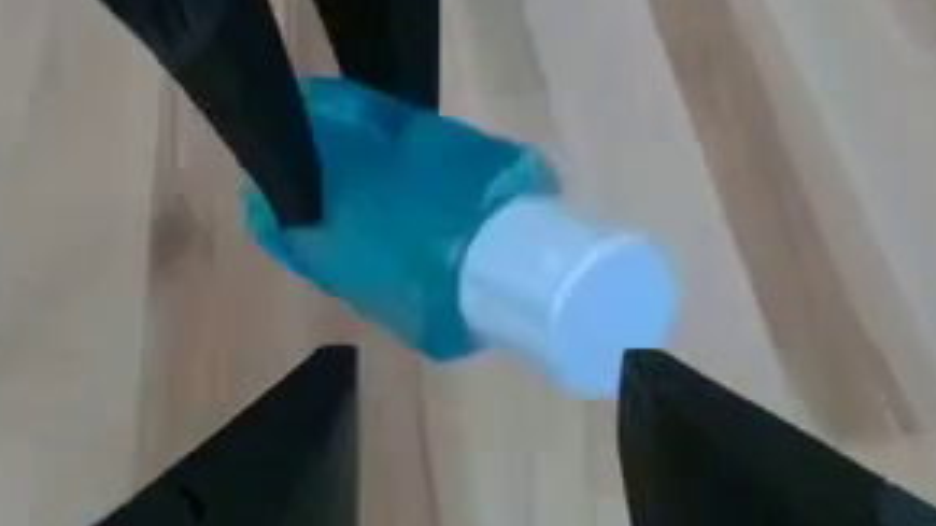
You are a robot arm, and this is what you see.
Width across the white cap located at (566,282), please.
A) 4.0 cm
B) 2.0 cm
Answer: B
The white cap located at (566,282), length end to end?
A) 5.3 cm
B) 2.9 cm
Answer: B
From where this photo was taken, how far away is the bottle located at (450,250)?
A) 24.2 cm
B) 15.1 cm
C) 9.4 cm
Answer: B
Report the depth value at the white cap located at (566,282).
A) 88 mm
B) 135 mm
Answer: B
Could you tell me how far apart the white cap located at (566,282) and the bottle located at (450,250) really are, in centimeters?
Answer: 2.2 cm
